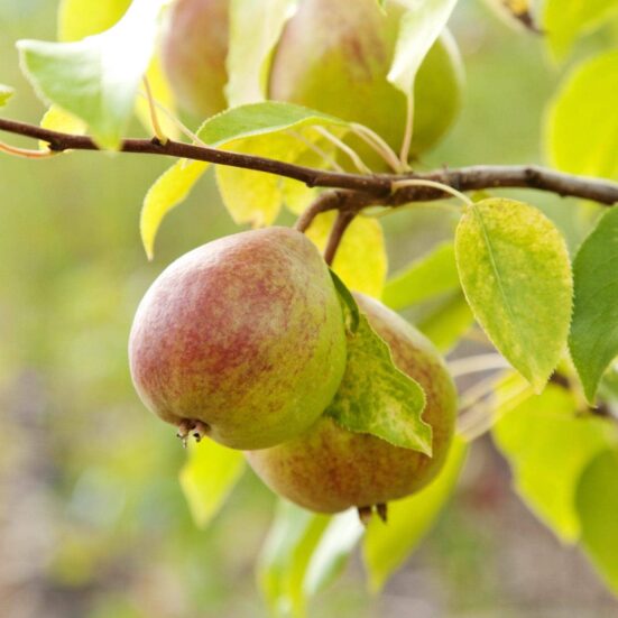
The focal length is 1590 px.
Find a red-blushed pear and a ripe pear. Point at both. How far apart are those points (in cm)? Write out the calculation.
Red-blushed pear: pixel (366, 455), depth ≈ 48.4 cm
Ripe pear: pixel (241, 340), depth ≈ 43.9 cm
Offset in the image plane ≈ 5.1 cm
Depth offset = 48.4 - 43.9 = 4.5 cm
Straight-line distance = √(offset in the image plane² + depth offset²) = √(5.1² + 4.5²) = 6.8 cm
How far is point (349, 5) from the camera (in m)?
0.566
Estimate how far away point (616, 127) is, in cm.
68.1
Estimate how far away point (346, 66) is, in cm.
55.6
